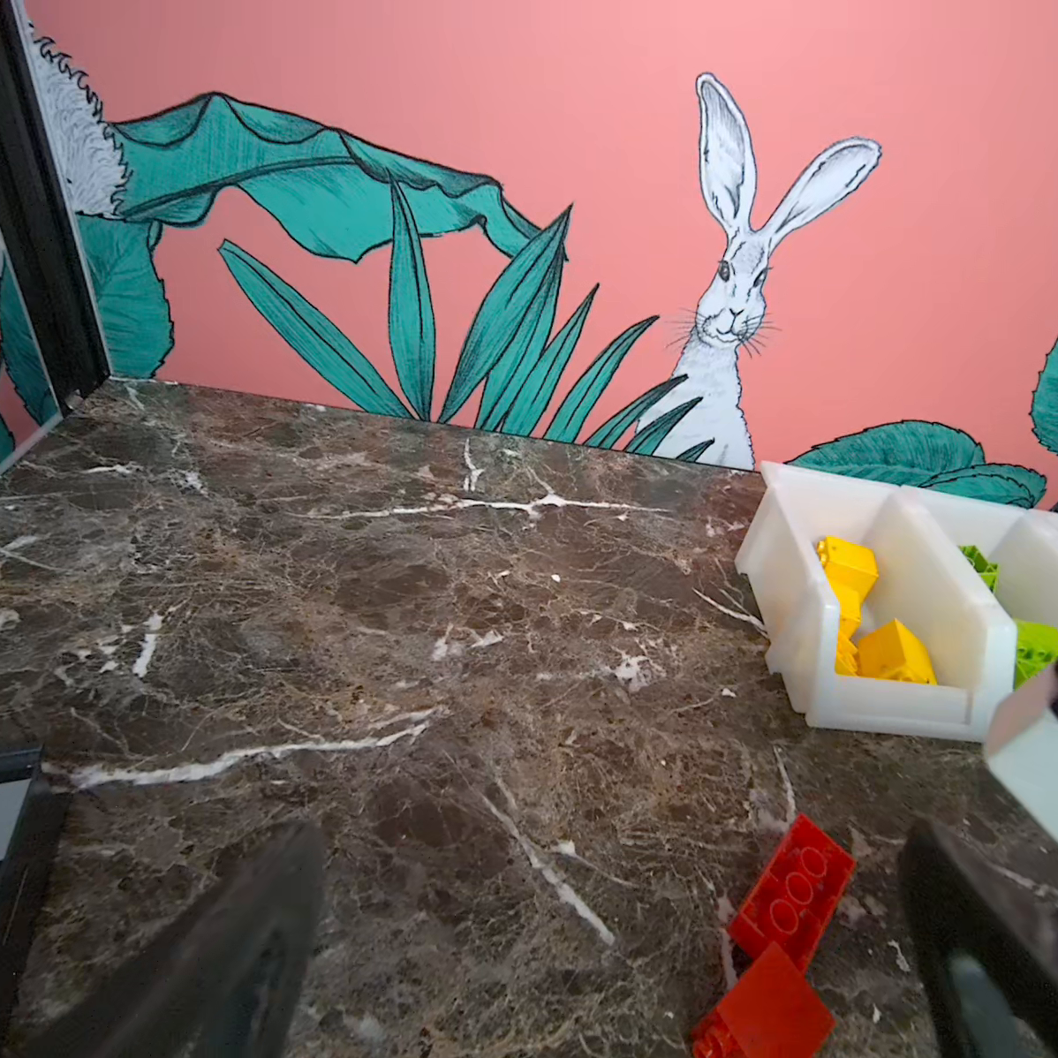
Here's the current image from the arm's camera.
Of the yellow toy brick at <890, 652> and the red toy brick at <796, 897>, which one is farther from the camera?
yellow toy brick
